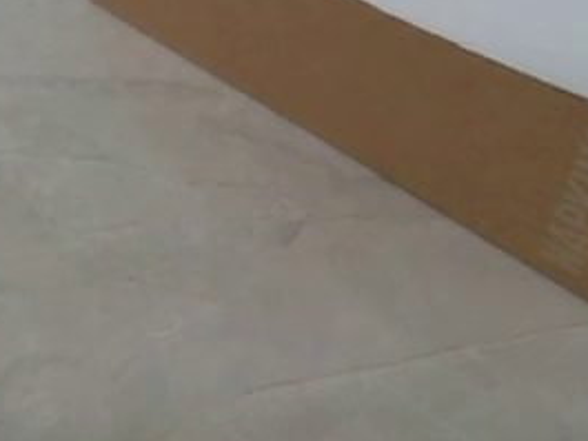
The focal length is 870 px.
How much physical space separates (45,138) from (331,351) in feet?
0.38

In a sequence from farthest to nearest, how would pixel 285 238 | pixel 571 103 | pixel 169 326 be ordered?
pixel 285 238 > pixel 169 326 > pixel 571 103

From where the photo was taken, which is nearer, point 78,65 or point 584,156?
point 584,156

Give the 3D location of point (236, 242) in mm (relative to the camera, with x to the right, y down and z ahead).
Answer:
(-16, 6, 244)

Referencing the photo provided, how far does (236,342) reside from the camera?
8.74 inches

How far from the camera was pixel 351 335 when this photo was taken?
8.85 inches

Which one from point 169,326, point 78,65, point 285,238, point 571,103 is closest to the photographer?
point 571,103

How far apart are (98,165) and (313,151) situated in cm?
6.5

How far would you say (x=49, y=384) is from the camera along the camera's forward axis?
0.21 meters

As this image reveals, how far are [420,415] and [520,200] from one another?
6.1cm

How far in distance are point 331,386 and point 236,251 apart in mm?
49

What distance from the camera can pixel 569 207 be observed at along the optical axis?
0.22 m

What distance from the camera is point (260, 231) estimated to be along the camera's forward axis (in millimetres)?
246

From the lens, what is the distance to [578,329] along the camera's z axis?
0.752 ft

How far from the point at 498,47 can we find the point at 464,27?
0.034 feet

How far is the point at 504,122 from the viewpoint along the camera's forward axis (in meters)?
0.22

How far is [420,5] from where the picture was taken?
0.733ft

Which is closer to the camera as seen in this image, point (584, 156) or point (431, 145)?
point (584, 156)

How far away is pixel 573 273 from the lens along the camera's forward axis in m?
0.23

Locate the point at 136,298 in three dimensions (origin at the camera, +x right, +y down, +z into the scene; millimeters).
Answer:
(-42, 21, 230)

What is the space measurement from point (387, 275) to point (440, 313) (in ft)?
0.06

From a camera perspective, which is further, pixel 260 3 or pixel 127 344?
pixel 260 3

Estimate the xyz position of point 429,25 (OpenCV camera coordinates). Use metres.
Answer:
(0.032, -0.046, 0.218)
